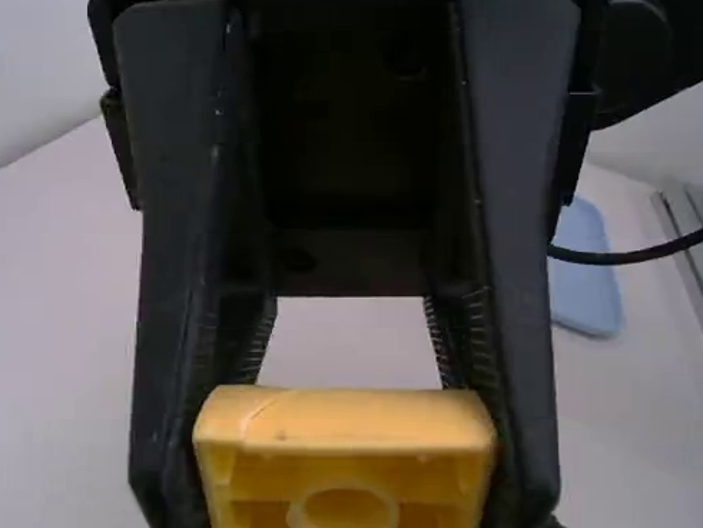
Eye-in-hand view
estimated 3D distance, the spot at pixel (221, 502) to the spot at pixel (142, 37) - 6.9 cm
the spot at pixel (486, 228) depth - 6.8 cm
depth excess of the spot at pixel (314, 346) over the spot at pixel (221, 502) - 35.5 cm
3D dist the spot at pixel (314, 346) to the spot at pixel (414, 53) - 33.2 cm
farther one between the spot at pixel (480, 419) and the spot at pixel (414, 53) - the spot at pixel (414, 53)
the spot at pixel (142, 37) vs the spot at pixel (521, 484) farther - the spot at pixel (142, 37)
